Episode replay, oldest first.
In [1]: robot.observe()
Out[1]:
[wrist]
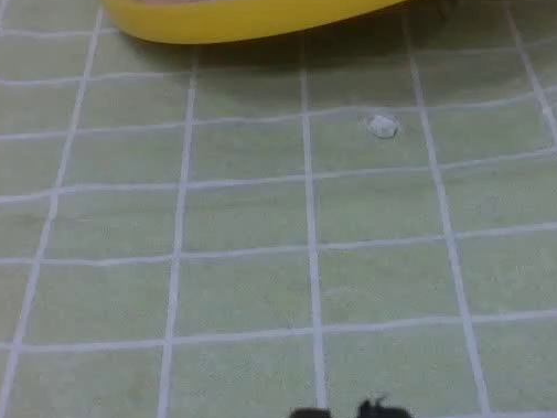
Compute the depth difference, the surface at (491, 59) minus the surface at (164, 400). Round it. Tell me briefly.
Close to 11 cm.

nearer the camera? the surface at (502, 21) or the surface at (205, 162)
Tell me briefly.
It's the surface at (205, 162).

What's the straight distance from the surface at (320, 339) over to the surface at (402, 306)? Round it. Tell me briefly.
About 3 cm apart.

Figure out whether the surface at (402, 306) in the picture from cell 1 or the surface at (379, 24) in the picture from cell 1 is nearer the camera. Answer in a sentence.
The surface at (402, 306) in the picture from cell 1 is nearer.

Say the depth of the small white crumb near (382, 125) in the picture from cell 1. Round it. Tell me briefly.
About 35 cm from the camera.

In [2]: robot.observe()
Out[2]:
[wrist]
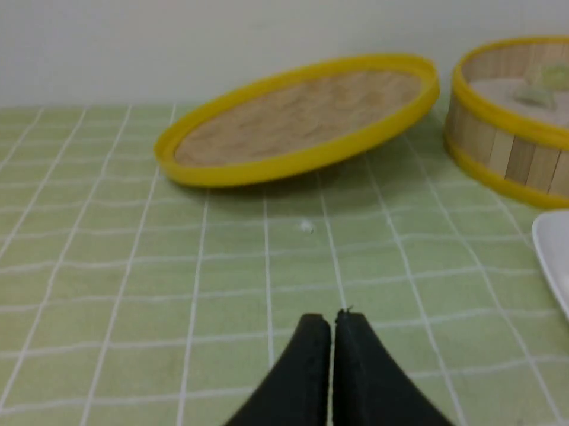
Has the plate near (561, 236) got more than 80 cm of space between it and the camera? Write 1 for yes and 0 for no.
0

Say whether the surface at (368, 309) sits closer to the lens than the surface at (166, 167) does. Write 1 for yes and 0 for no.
1

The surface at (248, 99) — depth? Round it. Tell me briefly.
That's 51 cm.

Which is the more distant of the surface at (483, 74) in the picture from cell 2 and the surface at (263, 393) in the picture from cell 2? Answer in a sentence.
That would be the surface at (483, 74) in the picture from cell 2.

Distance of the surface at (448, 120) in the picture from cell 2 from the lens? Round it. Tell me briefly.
45 cm.

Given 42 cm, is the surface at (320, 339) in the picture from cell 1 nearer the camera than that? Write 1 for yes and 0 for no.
1

